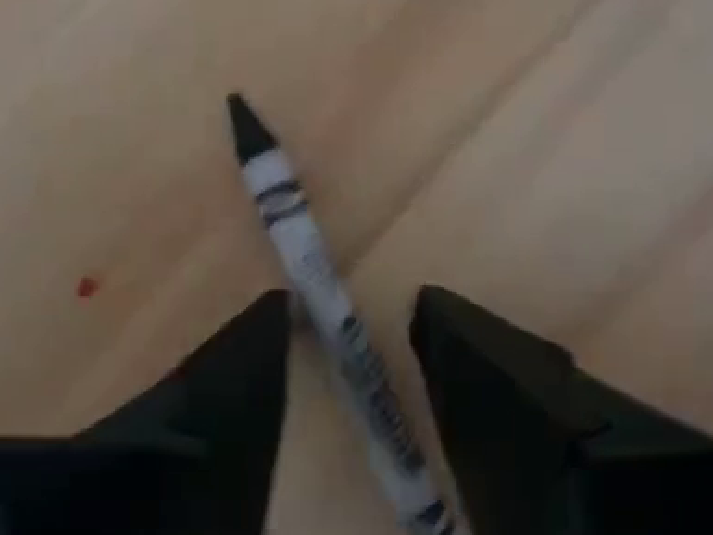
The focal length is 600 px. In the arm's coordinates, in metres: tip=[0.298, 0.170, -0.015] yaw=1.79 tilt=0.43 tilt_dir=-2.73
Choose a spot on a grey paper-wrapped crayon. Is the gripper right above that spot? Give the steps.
Grey paper-wrapped crayon: pixel (317, 278)
Going straight down, the gripper lands at: (367, 321)
Error right in the picture ≈ -0.008 m
Error up in the picture ≈ 0.008 m
Picture right, in the arm's axes = (cos(yaw), sin(yaw)) = (cos(1.79), sin(1.79)) = (-0.217, 0.976)
Picture up, in the arm's axes = (-sin(yaw), cos(yaw)) = (-0.976, -0.217)
Move = error right · picture right + error up · picture up = -0.008 · (-0.217, 0.976) + 0.008 · (-0.976, -0.217) = (-0.006, -0.010) m
New position = tip + move = (0.298, 0.170) + (-0.006, -0.010) = (0.292, 0.160) m
Length of the move = √((-0.006)² + (-0.010)²) = 0.012 m
Lined up (within 0.02 m)? 0.012 < 0.02, so yes
